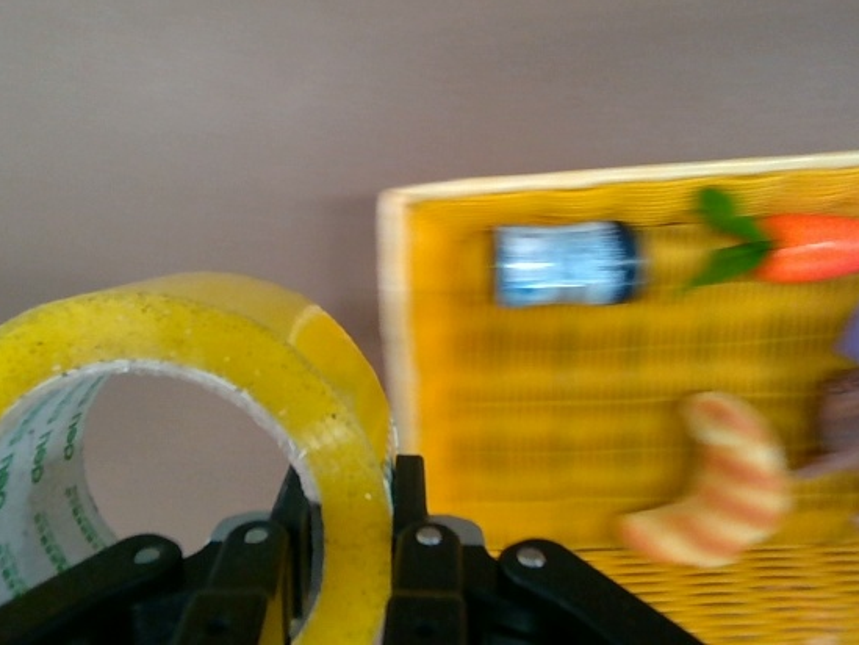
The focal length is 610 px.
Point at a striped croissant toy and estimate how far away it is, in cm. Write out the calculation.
Pixel: (733, 504)
Edges: (678, 562), (760, 414)
Size in pixels = sqrt((760 - 678)**2 + (562 - 414)**2) = 169 px
Physical size ~ 10.5 cm
Distance from the camera = focal length * physical size / size in pixels = 610 * 10.5 / 169 = 37.9 cm
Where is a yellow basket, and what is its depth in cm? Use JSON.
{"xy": [539, 410], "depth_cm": 39.1}
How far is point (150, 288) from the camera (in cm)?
13.0
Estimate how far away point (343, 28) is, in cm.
36.4
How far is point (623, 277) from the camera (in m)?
0.329
